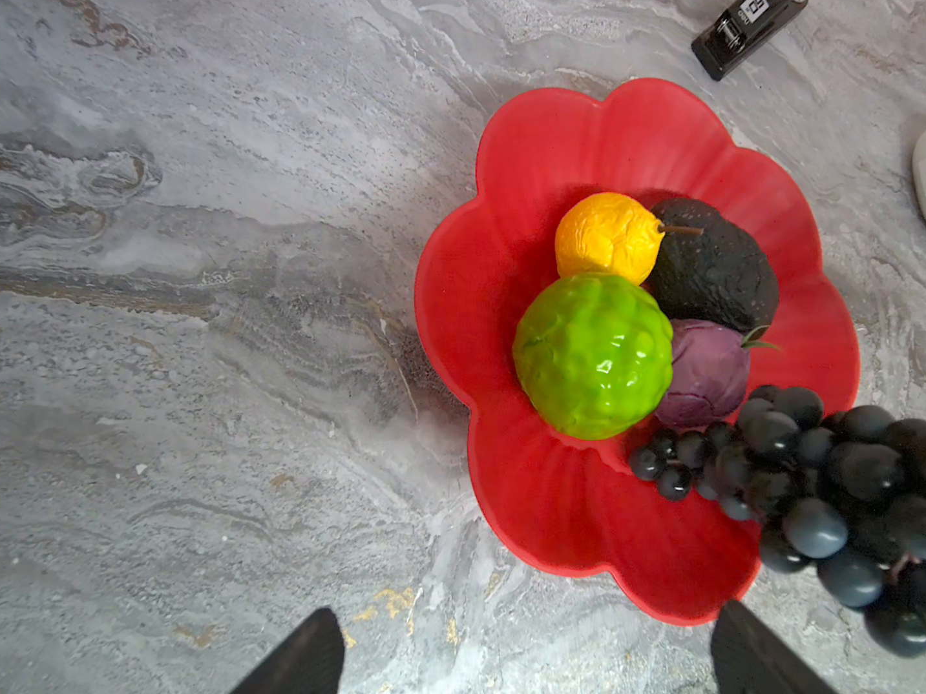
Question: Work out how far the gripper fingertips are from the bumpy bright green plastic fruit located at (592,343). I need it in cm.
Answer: 11.0 centimeters

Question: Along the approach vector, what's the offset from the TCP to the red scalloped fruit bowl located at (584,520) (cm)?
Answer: 9.5 centimeters

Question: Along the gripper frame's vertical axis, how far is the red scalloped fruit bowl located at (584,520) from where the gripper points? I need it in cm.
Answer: down 6.1 centimeters

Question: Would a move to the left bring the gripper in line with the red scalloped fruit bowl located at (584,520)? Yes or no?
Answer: no

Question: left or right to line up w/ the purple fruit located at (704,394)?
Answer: right

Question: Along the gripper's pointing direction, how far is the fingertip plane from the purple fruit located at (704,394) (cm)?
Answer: 12.7 centimeters

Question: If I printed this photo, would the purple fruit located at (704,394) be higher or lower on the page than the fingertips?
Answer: higher

